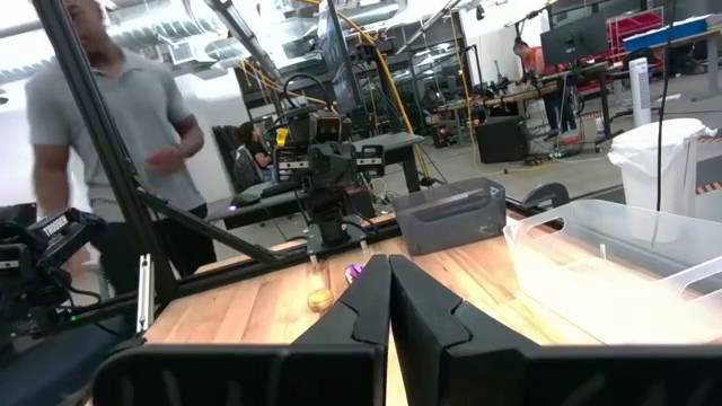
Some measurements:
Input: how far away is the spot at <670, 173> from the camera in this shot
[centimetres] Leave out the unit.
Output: 206.0
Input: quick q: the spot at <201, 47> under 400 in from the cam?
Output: yes
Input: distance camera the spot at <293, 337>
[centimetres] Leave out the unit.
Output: 48.4
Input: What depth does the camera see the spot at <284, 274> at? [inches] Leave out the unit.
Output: 28.1
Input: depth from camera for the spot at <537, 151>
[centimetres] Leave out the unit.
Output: 445.2
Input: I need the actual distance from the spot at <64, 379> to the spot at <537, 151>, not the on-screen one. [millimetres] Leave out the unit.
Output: 4804
